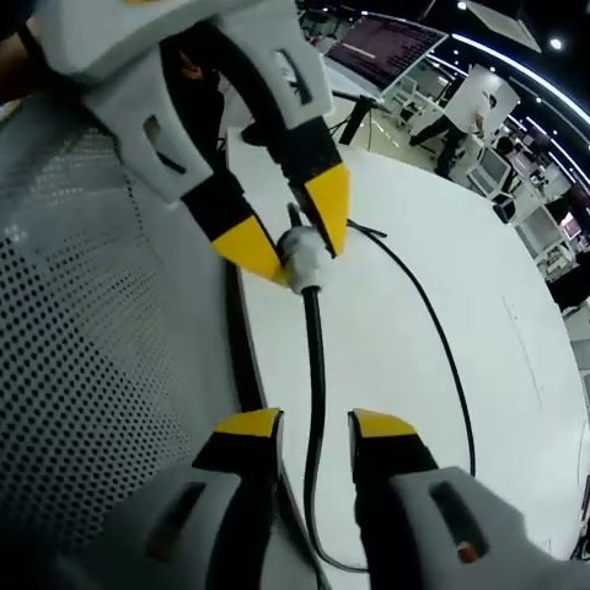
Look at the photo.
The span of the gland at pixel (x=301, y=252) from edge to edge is 0.8 inches.
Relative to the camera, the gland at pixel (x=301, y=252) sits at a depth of 4.5 inches.
